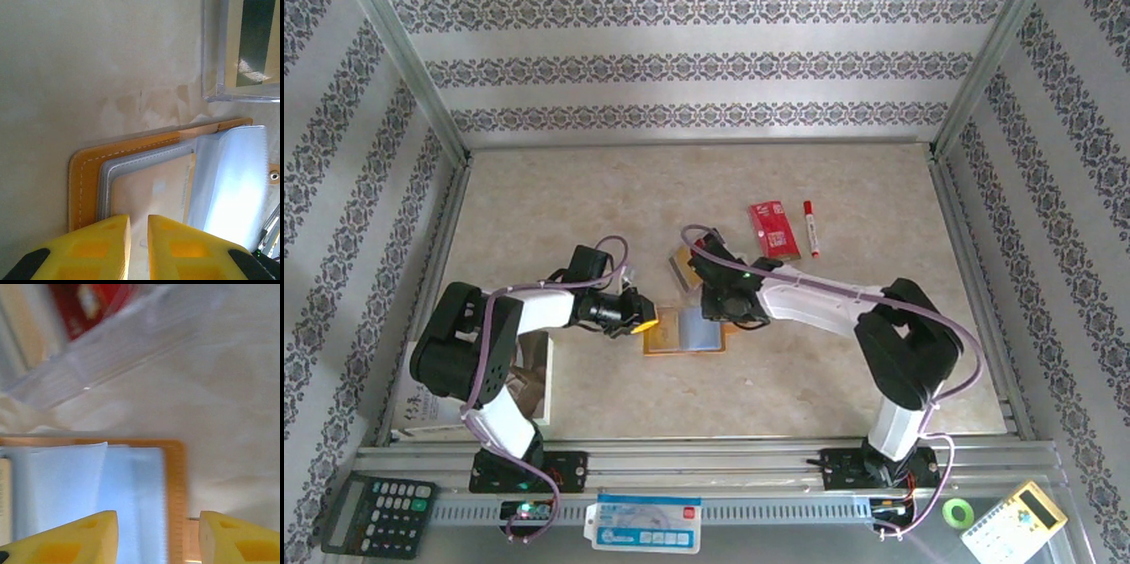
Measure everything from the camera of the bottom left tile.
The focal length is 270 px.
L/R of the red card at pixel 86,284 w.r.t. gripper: Left.
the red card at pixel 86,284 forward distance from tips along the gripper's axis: 3 centimeters.
